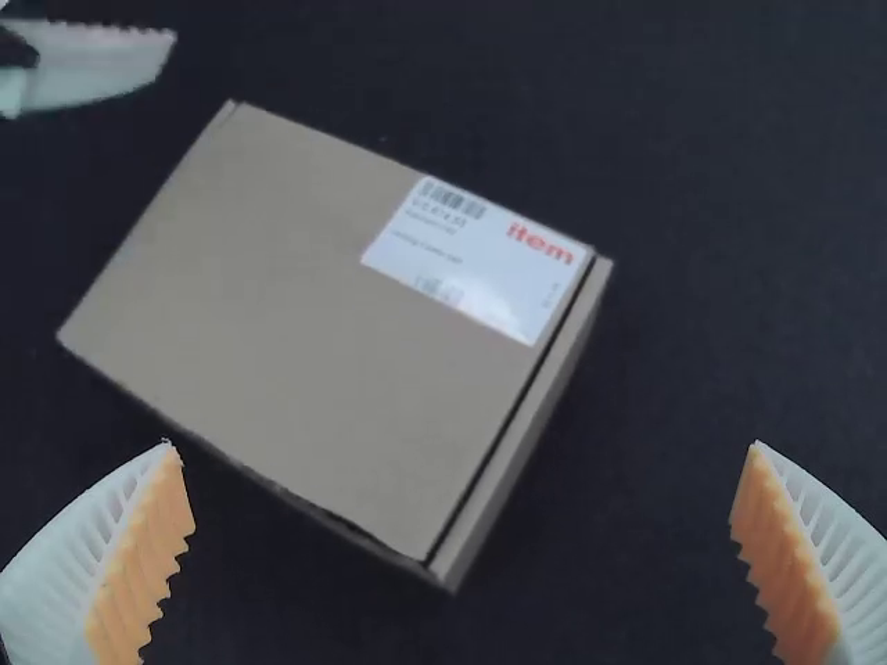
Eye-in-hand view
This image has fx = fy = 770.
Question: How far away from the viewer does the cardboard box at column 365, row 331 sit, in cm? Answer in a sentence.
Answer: In this image, the depth of the cardboard box at column 365, row 331 is roughly 25.6 centimeters.

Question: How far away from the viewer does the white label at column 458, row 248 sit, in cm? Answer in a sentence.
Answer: In this image, the depth of the white label at column 458, row 248 is roughly 26.7 centimeters.

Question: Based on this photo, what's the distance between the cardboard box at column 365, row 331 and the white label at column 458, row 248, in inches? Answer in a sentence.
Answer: The cardboard box at column 365, row 331 and the white label at column 458, row 248 sit about 1.7 inches from each other.

